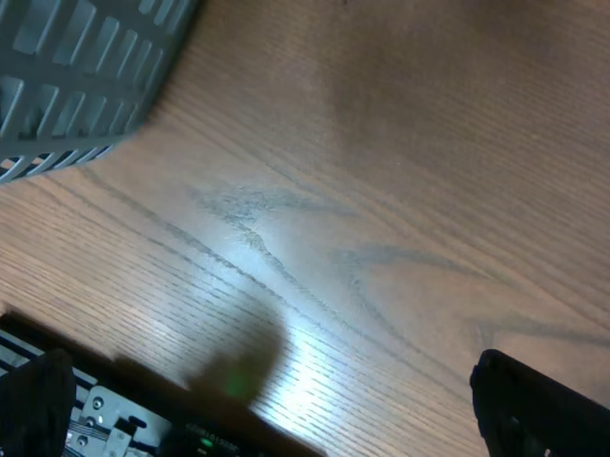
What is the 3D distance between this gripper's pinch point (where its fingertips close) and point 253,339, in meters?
0.242

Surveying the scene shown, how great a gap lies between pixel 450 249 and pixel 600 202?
10.3 centimetres

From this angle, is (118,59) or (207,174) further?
(207,174)

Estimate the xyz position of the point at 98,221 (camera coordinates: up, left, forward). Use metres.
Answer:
(0.006, 0.165, 0.316)

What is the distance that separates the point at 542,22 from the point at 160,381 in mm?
386

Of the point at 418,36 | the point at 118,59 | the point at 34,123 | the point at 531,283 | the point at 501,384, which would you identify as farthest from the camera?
the point at 531,283

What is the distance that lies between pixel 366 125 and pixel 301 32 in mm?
79

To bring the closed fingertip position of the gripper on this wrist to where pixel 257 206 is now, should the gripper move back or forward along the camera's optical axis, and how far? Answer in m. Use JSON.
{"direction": "forward", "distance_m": 0.215}

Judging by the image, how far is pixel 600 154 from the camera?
295 millimetres

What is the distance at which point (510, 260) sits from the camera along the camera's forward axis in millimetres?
310

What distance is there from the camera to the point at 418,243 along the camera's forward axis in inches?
12.20

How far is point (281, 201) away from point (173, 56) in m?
0.129

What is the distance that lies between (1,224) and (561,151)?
0.428 metres

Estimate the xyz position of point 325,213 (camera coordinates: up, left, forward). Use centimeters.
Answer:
(1.1, -1.5, 30.9)

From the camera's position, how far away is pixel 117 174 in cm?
30.9

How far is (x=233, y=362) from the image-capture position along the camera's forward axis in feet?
1.089

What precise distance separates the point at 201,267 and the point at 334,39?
19.3 cm

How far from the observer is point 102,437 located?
31.3 centimetres

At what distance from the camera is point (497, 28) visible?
28.4cm

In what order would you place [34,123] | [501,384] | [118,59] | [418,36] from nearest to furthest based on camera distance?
1. [501,384]
2. [34,123]
3. [118,59]
4. [418,36]

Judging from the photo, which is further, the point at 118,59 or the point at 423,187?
the point at 423,187

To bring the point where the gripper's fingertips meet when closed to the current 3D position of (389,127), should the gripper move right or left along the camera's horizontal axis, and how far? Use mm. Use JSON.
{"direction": "right", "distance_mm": 68}

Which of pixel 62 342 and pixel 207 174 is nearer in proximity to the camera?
pixel 207 174

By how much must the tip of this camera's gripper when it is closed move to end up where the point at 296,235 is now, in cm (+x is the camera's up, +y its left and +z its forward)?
(2.9, -0.3, 21.8)

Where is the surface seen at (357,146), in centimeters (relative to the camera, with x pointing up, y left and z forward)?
(5.8, -3.7, 30.0)

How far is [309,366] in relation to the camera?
0.330 metres

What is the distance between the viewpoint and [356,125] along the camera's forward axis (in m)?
0.297
